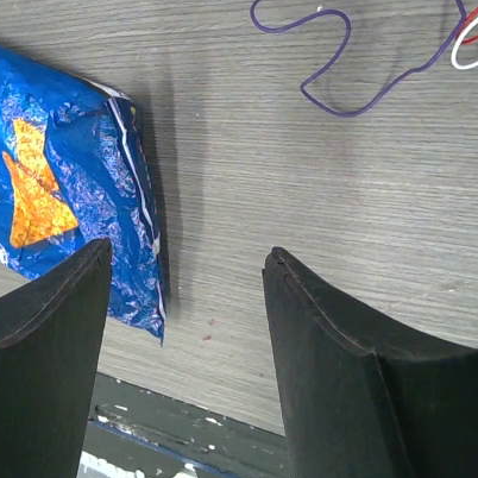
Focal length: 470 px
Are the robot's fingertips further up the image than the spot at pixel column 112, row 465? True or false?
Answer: True
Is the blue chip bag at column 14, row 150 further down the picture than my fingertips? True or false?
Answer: False
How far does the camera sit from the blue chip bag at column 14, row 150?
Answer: About 0.328 meters
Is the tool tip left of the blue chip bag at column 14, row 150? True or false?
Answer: False
